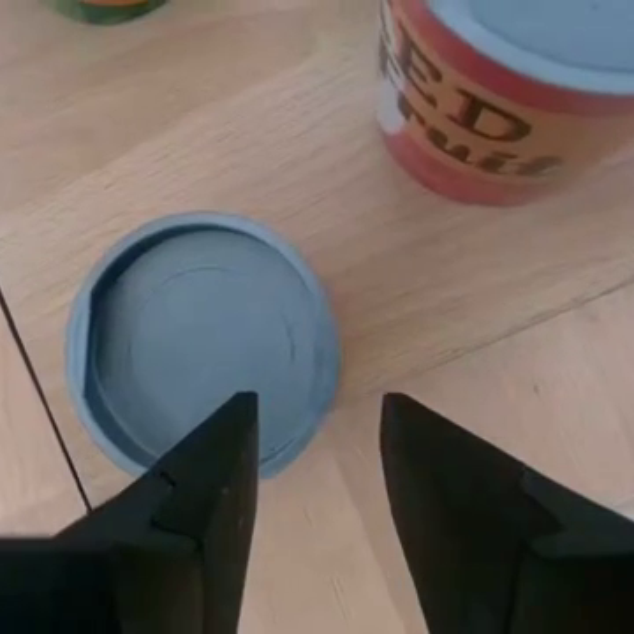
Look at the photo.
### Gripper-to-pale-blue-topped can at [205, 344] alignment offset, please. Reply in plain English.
0.026 m to the left and 0.005 m up.

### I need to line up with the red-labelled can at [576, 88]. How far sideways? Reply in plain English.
I'd say 0.027 m to the right.

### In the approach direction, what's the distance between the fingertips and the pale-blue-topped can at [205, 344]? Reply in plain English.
0.023 m from the fingertips.

